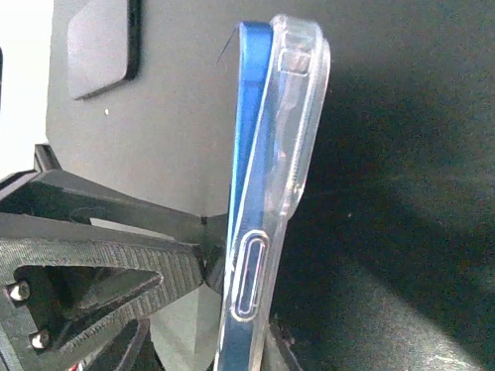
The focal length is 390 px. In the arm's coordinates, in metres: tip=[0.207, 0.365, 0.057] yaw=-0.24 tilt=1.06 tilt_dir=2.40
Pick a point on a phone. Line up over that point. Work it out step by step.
Phone: pixel (104, 32)
Where the gripper would land: (340, 306)
Offset right in the image ≈ -0.197 m
Offset up in the image ≈ 0.154 m
Image right, in the arm's axes = (cos(yaw), sin(yaw)) = (cos(-0.24), sin(-0.24)) = (0.971, -0.238)
Image up, in the arm's axes = (-sin(yaw), cos(yaw)) = (0.238, 0.971)
Move = offset right · image right + offset up · image up = -0.197 · (0.971, -0.238) + 0.154 · (0.238, 0.971) = (-0.155, 0.196) m
Target = tip + move = (0.207, 0.365) + (-0.155, 0.196) = (0.052, 0.561) m
Length of the move = √((-0.155)² + 0.196²) = 0.250 m
Lined up already (within 0.02 m)? 0.250 ≥ 0.02, so no
